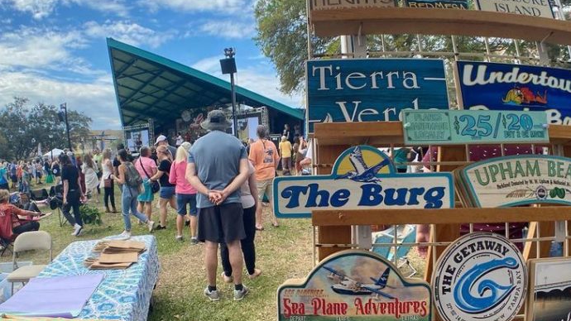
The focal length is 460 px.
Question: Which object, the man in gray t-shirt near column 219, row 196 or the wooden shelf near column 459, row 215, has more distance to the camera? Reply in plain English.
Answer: I think the man in gray t-shirt.

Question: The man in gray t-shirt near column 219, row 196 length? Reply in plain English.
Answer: Around 1.58 metres long.

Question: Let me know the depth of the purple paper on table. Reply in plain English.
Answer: Roughly 2.69 metres.

